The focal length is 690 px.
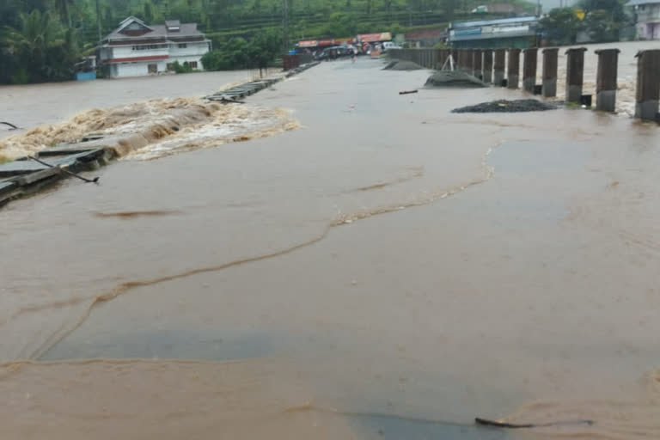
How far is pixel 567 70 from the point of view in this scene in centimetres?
1469

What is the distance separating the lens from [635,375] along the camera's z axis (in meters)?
3.10

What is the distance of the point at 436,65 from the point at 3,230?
34.5 meters

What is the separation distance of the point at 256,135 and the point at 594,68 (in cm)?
2539

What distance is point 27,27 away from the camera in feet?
208

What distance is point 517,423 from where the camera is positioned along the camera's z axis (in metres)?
2.77

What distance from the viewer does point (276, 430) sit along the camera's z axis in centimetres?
283

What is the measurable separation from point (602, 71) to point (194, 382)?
1136 cm

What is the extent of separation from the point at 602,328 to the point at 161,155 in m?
7.91

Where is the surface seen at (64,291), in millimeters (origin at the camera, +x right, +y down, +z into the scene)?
(-1725, 465, 4492)

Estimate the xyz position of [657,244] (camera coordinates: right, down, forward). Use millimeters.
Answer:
(2226, 166, 4703)

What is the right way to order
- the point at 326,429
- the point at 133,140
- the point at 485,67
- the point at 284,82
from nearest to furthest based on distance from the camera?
the point at 326,429
the point at 133,140
the point at 485,67
the point at 284,82

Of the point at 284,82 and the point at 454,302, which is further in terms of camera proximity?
the point at 284,82

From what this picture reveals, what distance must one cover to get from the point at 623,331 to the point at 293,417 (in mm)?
1764

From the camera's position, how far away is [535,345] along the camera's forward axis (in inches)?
134

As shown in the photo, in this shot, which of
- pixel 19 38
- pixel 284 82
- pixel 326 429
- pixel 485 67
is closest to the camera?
pixel 326 429

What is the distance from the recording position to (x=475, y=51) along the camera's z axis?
90.1 ft

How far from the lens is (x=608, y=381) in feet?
10.0

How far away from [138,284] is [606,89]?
10534mm

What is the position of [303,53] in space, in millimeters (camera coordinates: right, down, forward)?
(-2959, -18772, 78188)

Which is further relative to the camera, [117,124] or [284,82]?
[284,82]

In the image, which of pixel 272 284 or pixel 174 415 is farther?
pixel 272 284

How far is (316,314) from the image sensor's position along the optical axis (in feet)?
12.9
